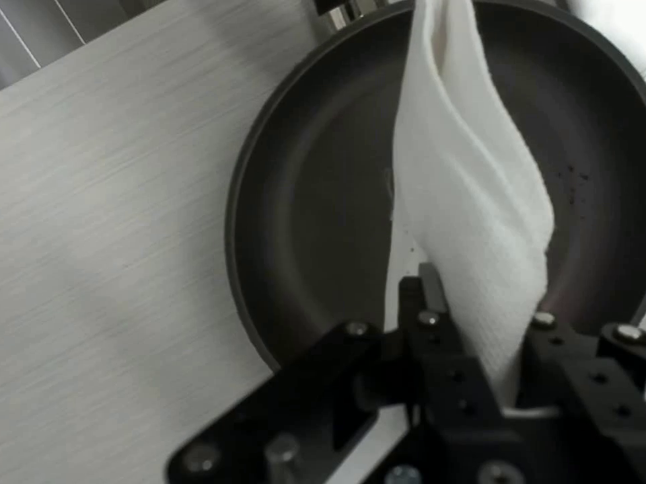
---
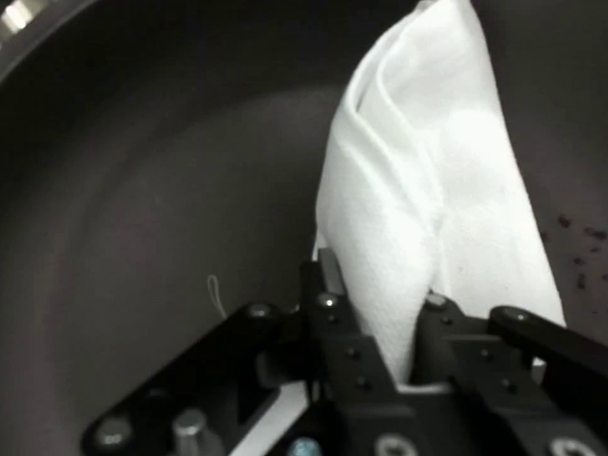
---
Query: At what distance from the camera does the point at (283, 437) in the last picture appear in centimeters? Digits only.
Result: 8.6
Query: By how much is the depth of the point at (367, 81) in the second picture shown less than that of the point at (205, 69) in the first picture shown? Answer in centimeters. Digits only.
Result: 20.8
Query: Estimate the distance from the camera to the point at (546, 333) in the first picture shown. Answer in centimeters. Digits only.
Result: 11.9
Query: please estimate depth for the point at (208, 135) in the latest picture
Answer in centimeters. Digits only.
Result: 18.8
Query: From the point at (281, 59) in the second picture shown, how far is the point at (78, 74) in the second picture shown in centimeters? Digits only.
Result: 7.5
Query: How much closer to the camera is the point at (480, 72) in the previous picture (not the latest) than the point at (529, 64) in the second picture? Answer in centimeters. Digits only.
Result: 3.5
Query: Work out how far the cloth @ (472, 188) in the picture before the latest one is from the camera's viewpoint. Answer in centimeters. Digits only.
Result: 13.2
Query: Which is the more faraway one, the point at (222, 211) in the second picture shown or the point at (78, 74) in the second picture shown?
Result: point at (222, 211) in the second picture shown
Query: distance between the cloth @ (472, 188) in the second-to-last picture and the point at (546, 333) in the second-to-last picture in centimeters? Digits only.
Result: 4.3
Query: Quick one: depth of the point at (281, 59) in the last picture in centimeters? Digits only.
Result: 18.0
